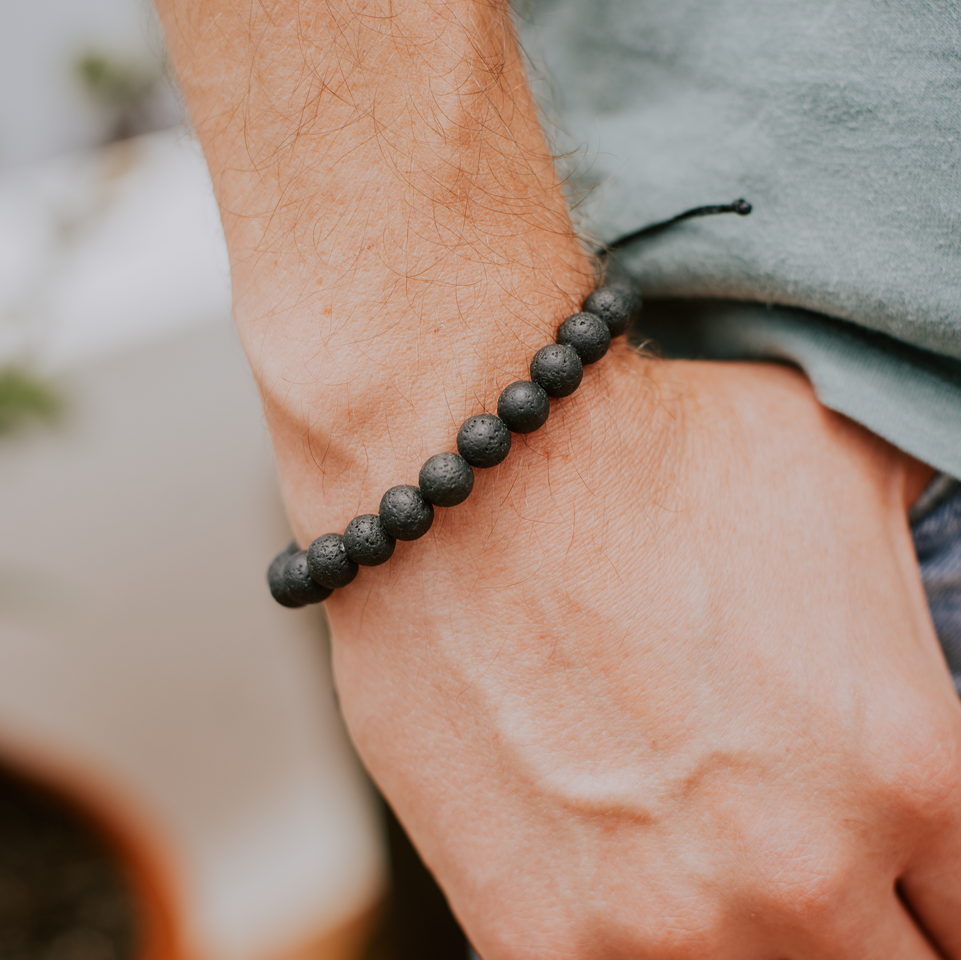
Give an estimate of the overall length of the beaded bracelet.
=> Around 6.5 centimeters, longest side.
